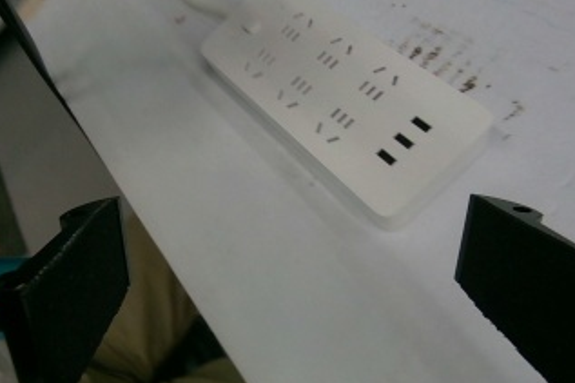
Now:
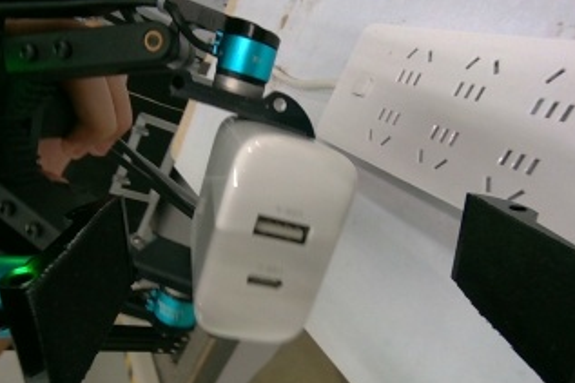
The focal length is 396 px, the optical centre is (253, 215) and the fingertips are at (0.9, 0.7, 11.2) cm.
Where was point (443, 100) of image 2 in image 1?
[308, 59]
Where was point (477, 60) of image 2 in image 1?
[339, 40]
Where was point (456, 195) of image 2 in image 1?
[297, 130]
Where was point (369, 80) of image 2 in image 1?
[259, 23]
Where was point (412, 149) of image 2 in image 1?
[275, 88]
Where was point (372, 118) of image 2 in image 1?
[252, 54]
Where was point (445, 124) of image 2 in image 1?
[304, 77]
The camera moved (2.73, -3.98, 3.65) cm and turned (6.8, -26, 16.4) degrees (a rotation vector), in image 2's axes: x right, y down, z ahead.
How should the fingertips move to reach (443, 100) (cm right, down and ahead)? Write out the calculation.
In image 1: (308, 59)
Lens distortion: small
Without the rotation = (308, 59) rotated by (-6.8, 26, -16.4) degrees = (459, 54)
Parallax in y = 54 − 100 = -46 px
Pixels from centre = 54 − 215 = -161 px
Depth = (focal length × move down − pixels from centre × move ahead) ÷ parallax = (396 × (-3.98) − (-161) × 3.65) ÷ (-46) = (-1576.08 − (-587.65)) ÷ (-46) = -988.43 ÷ (-46) = 21.5 cm
Right of the camera = (x − centre x) × depth ÷ focal length = (443 − 253) × 21.5 ÷ 396 = 10.3 cm
Down from the camera = (y − centre y) × depth ÷ focal length = (100 − 215) × 21.5 ÷ 396 = -6.2 cm
Offset = (right, down, depth) − fingertips = (10.3, -6.2, 21.5) − (0.9, 0.7, 11.2) = (9.4, -6.9, 10.3) cm
Is that point where the fingertips would close? no
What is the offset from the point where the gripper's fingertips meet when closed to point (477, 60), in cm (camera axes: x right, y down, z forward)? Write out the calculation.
In image 1: (339, 40)
Lens distortion: small
Without the rotation = (339, 40) rotated by (-6.8, 26, -16.4) degrees = (490, 19)
Parallax in y = 19 − 60 = -41 px
Pixels from centre = 19 − 215 = -196 px
Depth = (focal length × move down − pixels from centre × move ahead) ÷ parallax = (396 × (-3.98) − (-196) × 3.65) ÷ (-41) = (-1576.08 − (-715.4)) ÷ (-41) = -860.68 ÷ (-41) = 21.0 cm
Right of the camera ≈ 12.0 cm
Down from the camera ≈ -8.3 cm
Offset = (right, down, depth) − fingertips = (12.0, -8.3, 21.0) − (0.9, 0.7, 11.2) = (11.1, -9.0, 9.8) cm
Is that point where the fingertips would close? no
